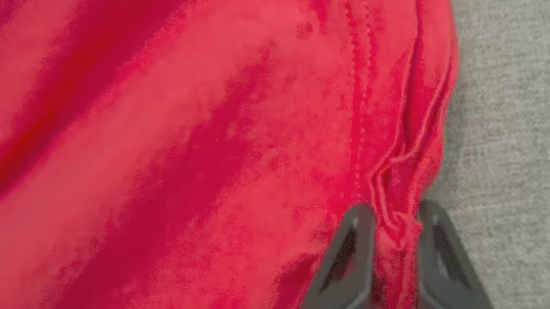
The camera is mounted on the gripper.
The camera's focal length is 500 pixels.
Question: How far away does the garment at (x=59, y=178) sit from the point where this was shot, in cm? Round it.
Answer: Maybe 12 centimeters.

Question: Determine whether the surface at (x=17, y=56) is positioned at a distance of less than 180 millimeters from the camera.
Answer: Yes.

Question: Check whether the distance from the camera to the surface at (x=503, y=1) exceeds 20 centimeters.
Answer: No.

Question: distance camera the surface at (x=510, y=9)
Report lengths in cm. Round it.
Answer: 13 centimeters from the camera.

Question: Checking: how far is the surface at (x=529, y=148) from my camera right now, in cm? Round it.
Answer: It's about 10 centimeters away.

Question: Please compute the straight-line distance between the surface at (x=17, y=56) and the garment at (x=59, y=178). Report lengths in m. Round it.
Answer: ~0.03 meters

